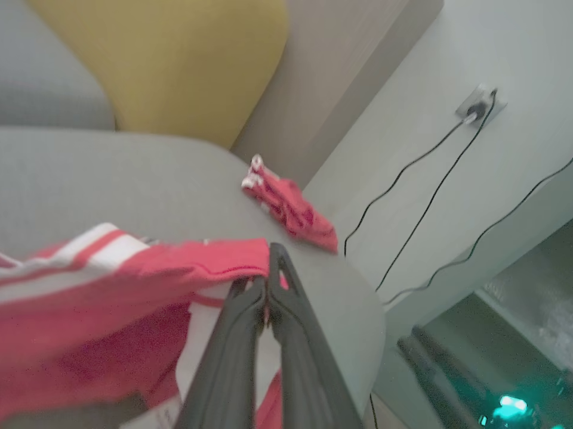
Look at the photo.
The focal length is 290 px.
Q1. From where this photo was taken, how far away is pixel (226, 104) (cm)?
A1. The image puts pixel (226, 104) at a depth of 71.1 centimeters.

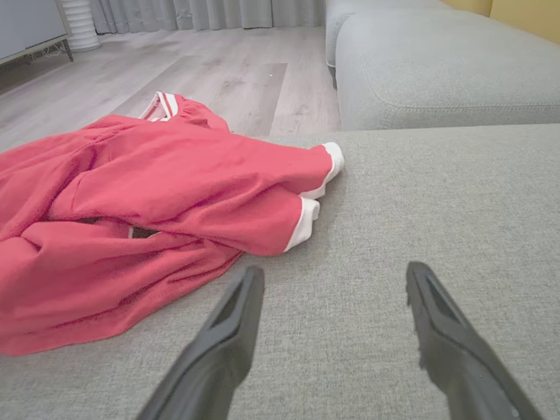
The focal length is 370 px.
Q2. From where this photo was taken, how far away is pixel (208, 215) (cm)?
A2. The image puts pixel (208, 215) at a depth of 22.7 centimeters.

